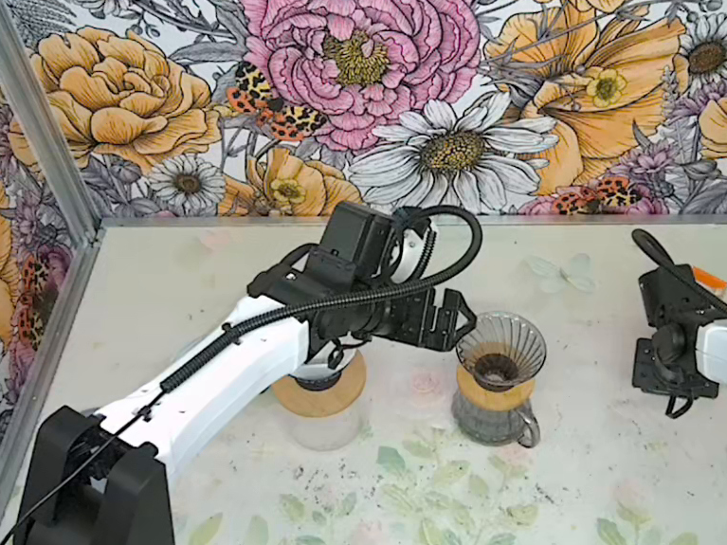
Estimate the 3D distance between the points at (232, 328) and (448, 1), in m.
0.623
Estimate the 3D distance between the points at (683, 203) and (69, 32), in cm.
101.6
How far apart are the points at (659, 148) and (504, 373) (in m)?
0.507
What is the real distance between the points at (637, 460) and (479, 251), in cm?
46.5
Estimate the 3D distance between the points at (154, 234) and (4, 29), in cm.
38.6
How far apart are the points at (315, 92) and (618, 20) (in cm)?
44.7
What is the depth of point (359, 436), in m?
0.977
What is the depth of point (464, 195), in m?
1.243
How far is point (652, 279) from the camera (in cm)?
84.5
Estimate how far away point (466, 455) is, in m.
0.962
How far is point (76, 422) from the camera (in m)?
0.482
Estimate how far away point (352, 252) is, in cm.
66.8
